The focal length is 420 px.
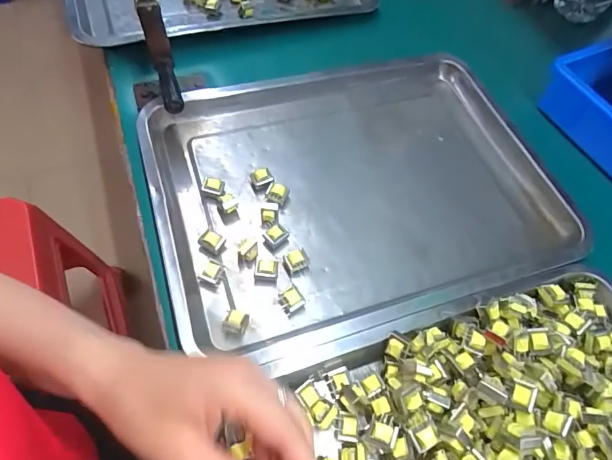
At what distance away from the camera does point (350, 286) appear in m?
0.380

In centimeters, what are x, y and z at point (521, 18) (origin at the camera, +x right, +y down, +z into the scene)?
(32.6, -32.0, 63.9)

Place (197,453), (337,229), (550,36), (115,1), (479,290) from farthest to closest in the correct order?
(550,36)
(115,1)
(337,229)
(479,290)
(197,453)

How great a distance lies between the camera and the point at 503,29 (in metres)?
0.660

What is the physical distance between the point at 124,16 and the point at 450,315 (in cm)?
52.1

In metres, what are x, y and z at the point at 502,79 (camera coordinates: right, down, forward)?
(0.333, -0.254, 0.715)

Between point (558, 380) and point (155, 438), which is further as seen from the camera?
point (558, 380)

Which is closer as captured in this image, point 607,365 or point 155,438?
point 155,438

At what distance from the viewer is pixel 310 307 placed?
36.9 centimetres

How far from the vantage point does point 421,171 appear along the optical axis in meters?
0.462

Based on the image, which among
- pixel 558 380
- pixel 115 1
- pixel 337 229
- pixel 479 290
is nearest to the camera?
pixel 558 380

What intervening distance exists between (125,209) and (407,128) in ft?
6.164

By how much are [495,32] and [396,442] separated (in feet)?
2.087

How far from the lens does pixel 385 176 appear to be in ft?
1.491

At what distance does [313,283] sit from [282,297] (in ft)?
0.119

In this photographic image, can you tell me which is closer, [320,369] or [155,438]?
[155,438]

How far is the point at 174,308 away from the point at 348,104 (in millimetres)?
292

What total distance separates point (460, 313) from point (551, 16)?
20.72 inches

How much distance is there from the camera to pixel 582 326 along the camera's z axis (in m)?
0.347

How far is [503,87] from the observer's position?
0.723 meters

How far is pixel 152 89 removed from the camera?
0.465 metres

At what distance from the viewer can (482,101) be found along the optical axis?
512mm

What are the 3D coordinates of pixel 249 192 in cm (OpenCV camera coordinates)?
(-5.7, -3.8, 42.6)
